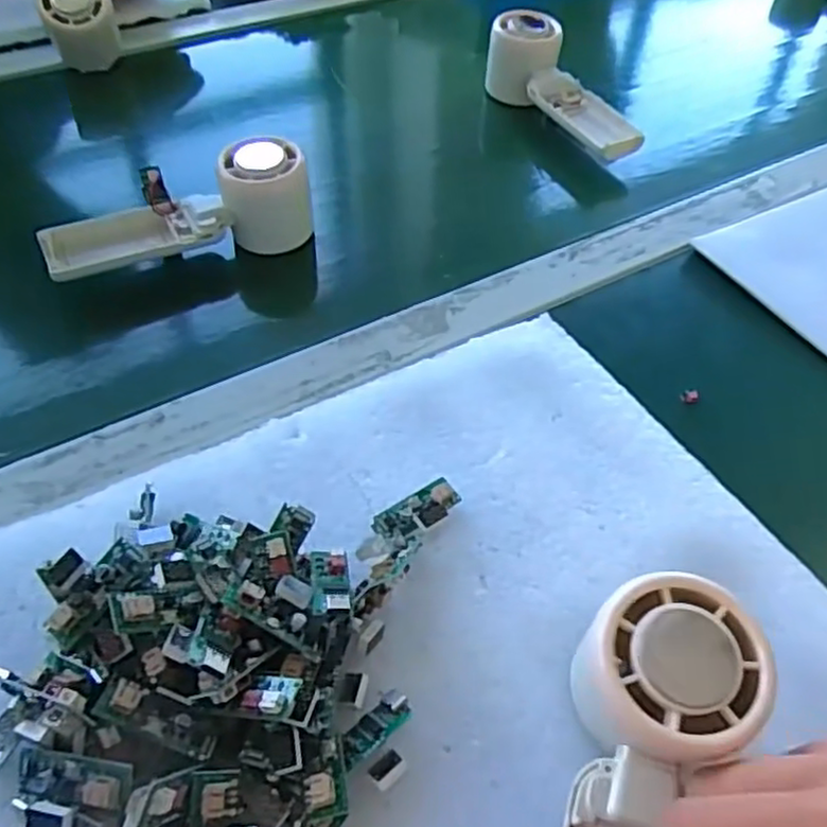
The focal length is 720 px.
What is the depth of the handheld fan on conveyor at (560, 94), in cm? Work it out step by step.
Edges: (498, 14), (609, 163)
Actual size ≈ 14.5 cm
Apparent size = √((609 - 498)² + (163 - 14)²) = 186 px
Distance from the camera = focal length · actual size / apparent size = 720 · 14.5 / 186 = 56.1 cm
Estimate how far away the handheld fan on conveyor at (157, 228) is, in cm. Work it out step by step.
Edges: (37, 233), (311, 200)
Actual size ≈ 17.2 cm
Apparent size = √((311 - 37)² + (233 - 200)²) = 276 px
Distance from the camera = focal length · actual size / apparent size = 720 · 17.2 / 276 = 44.9 cm
